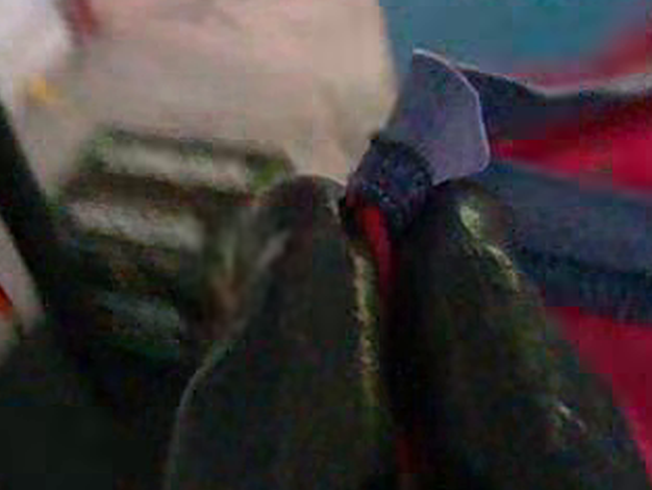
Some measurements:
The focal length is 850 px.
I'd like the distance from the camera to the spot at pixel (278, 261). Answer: 7.5 cm.
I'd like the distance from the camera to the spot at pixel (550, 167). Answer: 10.7 cm.
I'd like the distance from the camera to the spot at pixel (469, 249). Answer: 7.7 cm.
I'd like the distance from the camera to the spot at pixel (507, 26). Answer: 33.2 cm.
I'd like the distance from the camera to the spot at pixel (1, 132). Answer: 60.4 cm.
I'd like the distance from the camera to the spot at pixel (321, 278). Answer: 7.2 cm.
